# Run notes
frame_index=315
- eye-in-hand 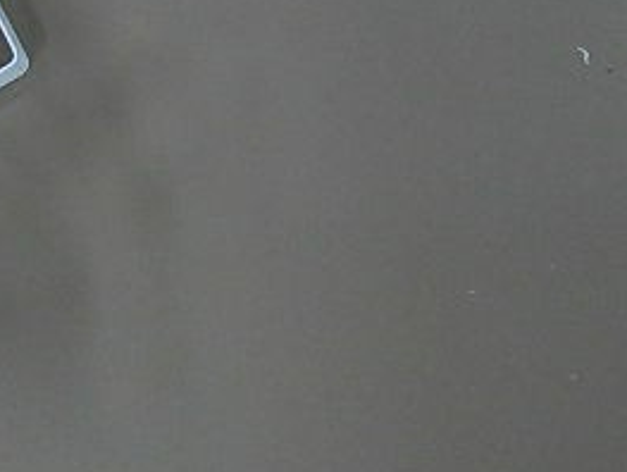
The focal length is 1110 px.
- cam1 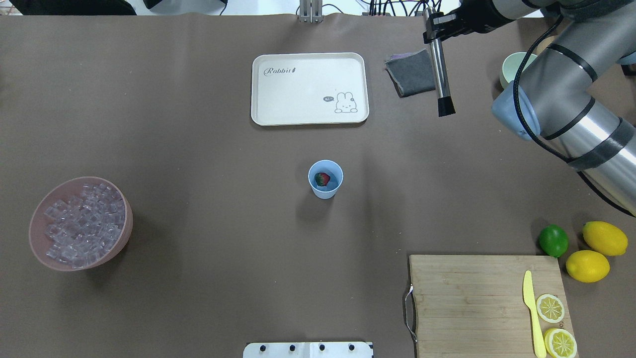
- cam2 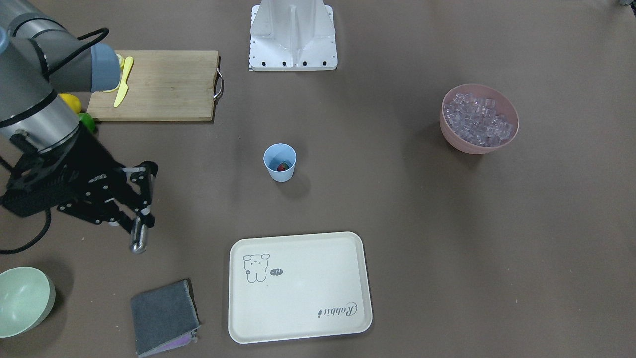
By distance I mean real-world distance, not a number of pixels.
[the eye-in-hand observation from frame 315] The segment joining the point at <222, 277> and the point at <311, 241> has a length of 4 cm.
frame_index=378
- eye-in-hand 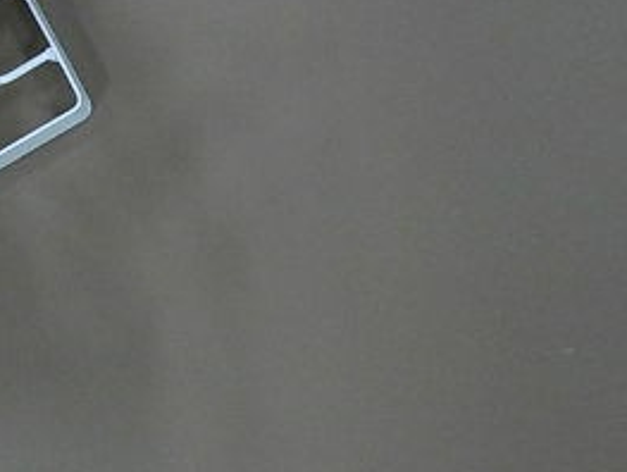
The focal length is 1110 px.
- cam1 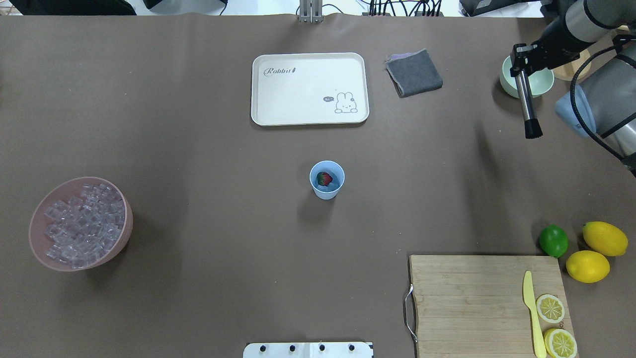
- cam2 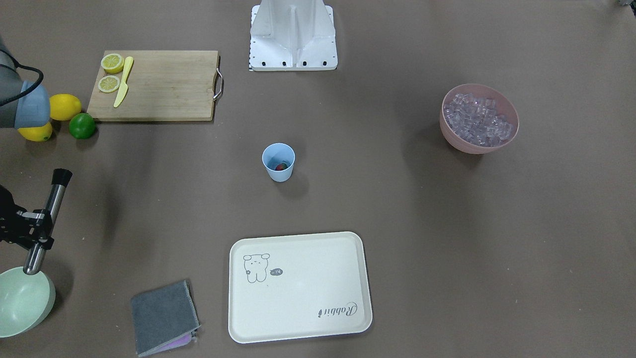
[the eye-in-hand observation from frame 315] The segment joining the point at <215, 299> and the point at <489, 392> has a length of 11 cm.
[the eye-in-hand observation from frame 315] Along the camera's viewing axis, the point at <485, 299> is 44 cm out.
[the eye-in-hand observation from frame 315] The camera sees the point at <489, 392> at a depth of 43 cm.
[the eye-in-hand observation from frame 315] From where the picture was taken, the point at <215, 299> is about 45 cm away.
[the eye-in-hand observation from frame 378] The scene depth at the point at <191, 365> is 43 cm.
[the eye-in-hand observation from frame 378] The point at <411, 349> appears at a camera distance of 42 cm.
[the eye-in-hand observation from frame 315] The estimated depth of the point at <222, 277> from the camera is 45 cm.
